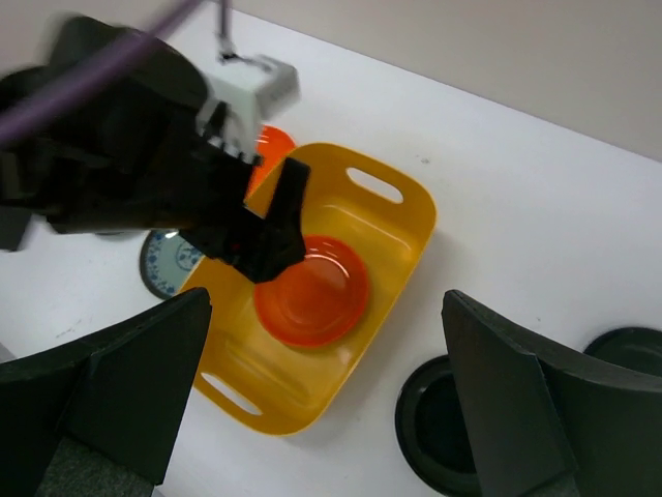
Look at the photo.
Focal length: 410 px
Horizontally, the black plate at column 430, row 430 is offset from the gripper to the right.
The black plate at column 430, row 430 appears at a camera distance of 45.1cm.
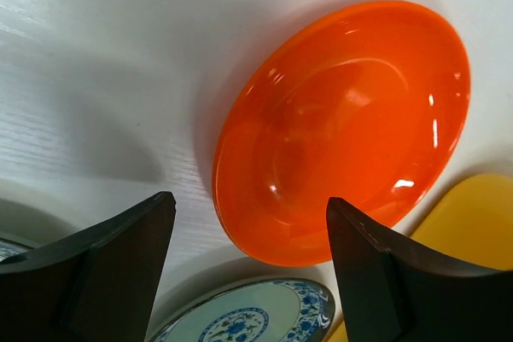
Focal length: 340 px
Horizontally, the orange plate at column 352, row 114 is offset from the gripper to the right.
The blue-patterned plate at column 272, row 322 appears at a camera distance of 25.5cm.
